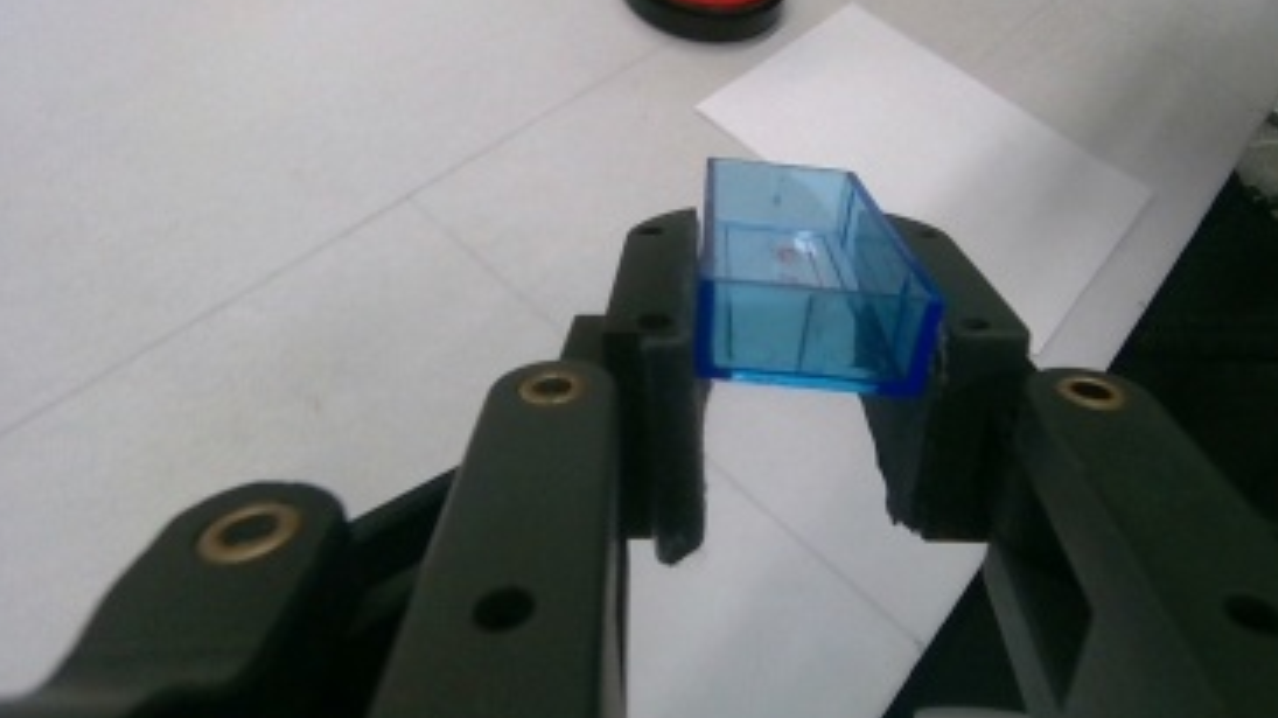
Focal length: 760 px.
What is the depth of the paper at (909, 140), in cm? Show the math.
Actual size ≈ 14.8 cm
Edges: (782, 49), (1095, 273)
Size in pixels = sqrt((1095 - 782)^2 + (273 - 49)^2) = 385 px
Depth = focal length * actual size / size in pixels = 760 * 14.8 / 385 = 29.2 cm
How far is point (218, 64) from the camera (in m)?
0.254
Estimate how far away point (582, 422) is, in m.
0.073
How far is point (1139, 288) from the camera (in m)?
0.268
